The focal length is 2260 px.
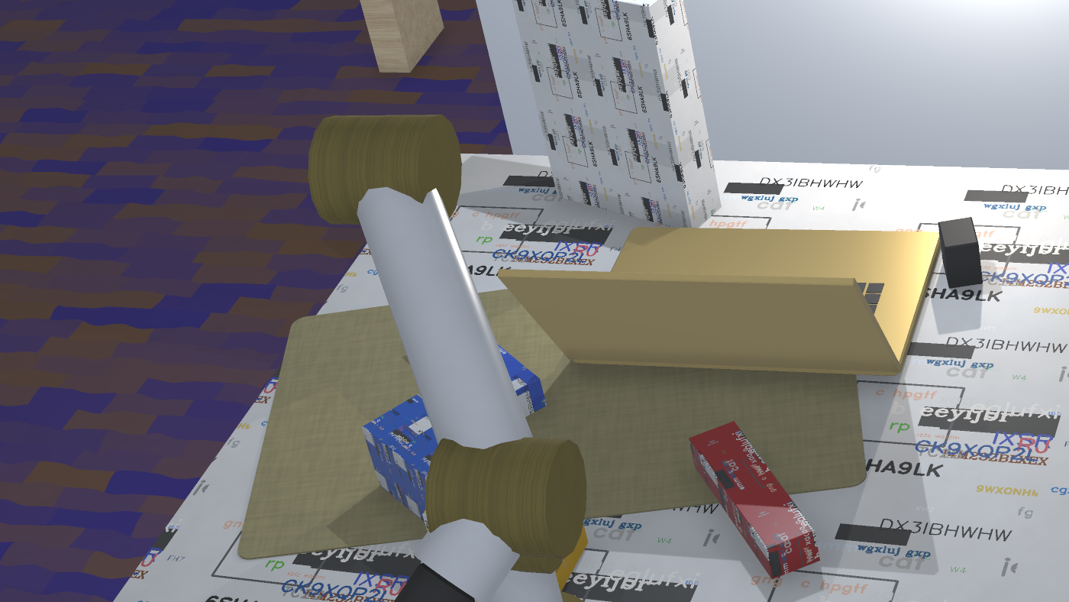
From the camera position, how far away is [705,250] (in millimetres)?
2453

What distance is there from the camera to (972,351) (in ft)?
7.342

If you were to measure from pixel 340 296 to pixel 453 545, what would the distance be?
41.08 inches

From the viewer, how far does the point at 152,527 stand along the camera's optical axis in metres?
3.274

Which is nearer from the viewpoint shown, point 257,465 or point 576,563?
point 576,563

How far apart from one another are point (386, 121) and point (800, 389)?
0.725 m

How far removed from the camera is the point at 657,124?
2.447 metres

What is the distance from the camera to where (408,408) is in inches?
87.31

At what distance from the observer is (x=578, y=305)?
2202 mm

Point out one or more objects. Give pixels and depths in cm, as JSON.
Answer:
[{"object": "laptop", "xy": [741, 304], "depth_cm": 212.5}, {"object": "box", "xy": [754, 500], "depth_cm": 206.1}]

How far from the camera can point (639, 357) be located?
2.307m

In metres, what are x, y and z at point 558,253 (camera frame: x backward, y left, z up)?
(-2.534, -0.027, 0.054)

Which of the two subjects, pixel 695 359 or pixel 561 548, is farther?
pixel 695 359

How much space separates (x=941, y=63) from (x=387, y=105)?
65.01 inches

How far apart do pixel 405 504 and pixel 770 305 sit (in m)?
0.409

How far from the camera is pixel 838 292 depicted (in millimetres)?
2058

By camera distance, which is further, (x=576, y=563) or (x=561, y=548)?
(x=576, y=563)

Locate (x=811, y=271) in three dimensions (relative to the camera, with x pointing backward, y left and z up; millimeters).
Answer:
(-2381, -292, 31)
